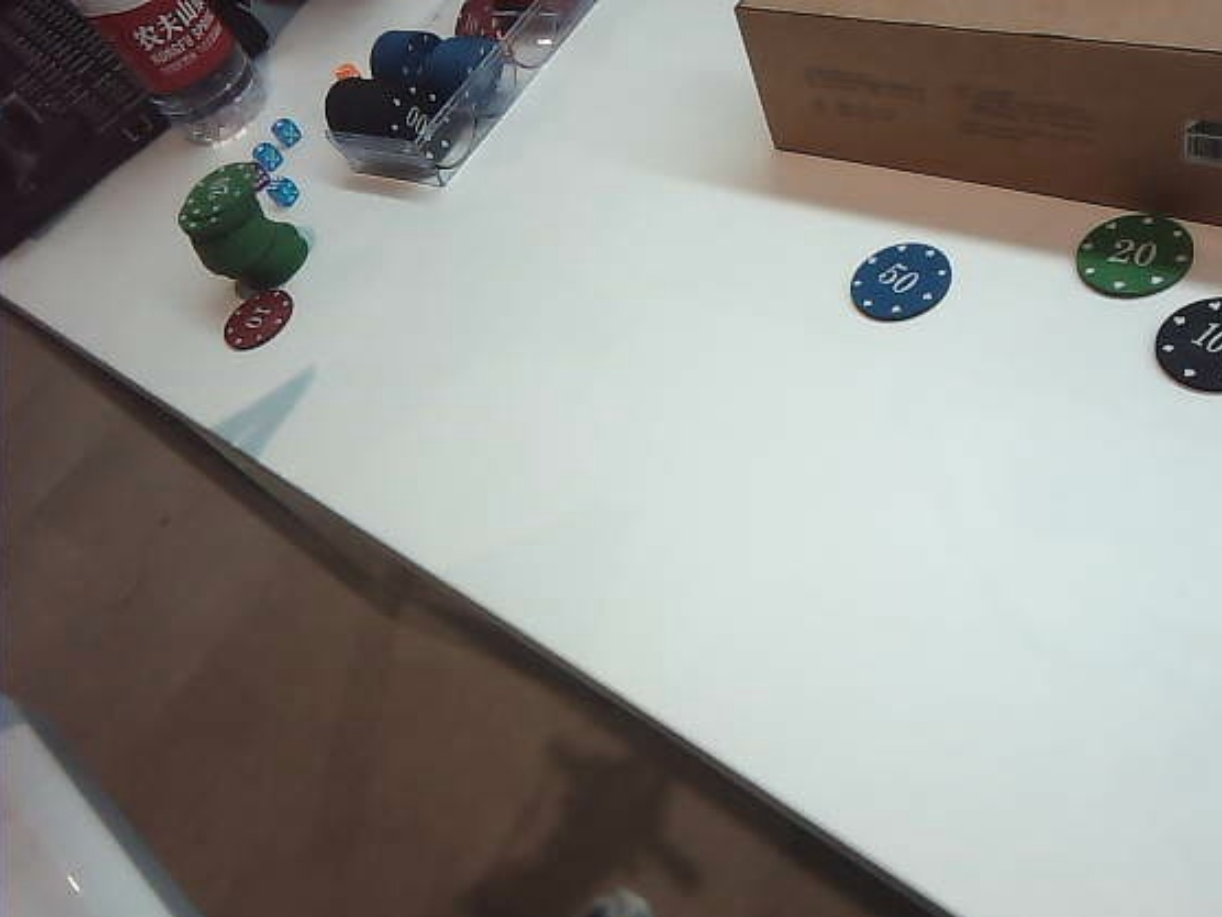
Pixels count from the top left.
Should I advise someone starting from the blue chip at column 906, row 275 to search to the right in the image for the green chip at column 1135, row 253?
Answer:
Yes.
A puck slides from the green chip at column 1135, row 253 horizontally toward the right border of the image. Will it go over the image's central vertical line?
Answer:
No.
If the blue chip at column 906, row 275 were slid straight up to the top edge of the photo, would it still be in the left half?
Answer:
No.
